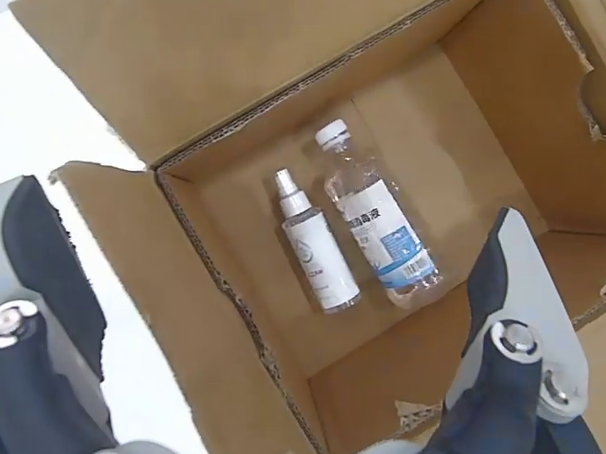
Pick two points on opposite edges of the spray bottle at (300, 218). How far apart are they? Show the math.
Real span ≈ 14.2 cm
Edge pixels: (277, 170), (344, 307)
Span in the image = √((344 - 277)² + (307 - 170)²) = 153 px
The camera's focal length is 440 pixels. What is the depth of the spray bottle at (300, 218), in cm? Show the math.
Depth = focal length · real span / span in the image = 440 · 14.2 / 153 = 40.8 cm
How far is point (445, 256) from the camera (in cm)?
44.7
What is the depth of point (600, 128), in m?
0.317
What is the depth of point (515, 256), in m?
0.104
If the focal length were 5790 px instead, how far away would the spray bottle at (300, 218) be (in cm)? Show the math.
Depth = focal length · real span / span in the image = 5790 · 14.2 / 153 = 537.4 cm
